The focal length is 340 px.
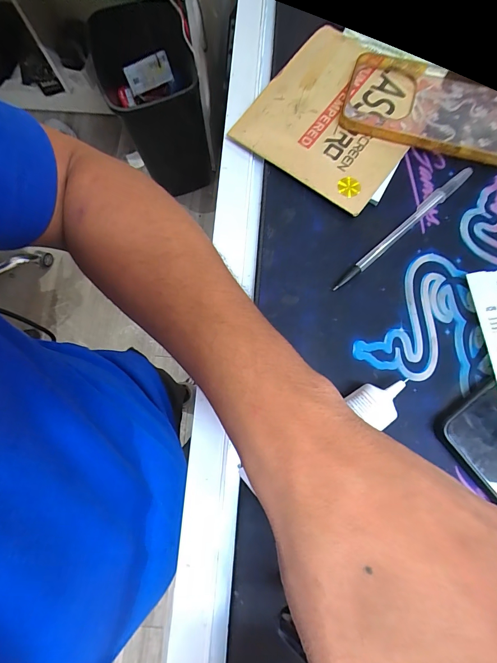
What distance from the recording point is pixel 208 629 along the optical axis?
228 millimetres

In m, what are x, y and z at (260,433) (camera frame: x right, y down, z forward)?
(0.005, 0.042, 0.138)

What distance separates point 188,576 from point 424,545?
0.19 metres

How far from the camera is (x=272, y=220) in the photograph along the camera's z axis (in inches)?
11.39

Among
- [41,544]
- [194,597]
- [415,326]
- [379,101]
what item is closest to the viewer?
[41,544]

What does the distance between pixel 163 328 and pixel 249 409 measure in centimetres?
7.4

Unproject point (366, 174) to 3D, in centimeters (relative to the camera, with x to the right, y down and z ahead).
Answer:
(10.1, -13.4, 28.9)

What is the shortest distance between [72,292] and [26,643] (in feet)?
4.41

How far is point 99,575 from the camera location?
0.22 m

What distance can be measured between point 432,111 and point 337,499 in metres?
0.34

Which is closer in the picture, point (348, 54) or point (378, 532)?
point (378, 532)

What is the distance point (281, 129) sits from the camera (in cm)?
29.0

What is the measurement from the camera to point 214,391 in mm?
153

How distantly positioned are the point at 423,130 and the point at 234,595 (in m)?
0.40

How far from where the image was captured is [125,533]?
23.9 centimetres

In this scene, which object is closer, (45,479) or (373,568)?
(373,568)

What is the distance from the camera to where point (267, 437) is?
136 millimetres

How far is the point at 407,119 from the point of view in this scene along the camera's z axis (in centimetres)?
30.0

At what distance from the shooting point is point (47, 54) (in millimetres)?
1040

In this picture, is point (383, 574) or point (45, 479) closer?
point (383, 574)

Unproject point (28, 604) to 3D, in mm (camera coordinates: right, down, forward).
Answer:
(-108, 134, 167)

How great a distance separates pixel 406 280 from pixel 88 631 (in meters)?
0.33

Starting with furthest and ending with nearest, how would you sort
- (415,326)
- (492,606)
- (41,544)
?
1. (415,326)
2. (41,544)
3. (492,606)
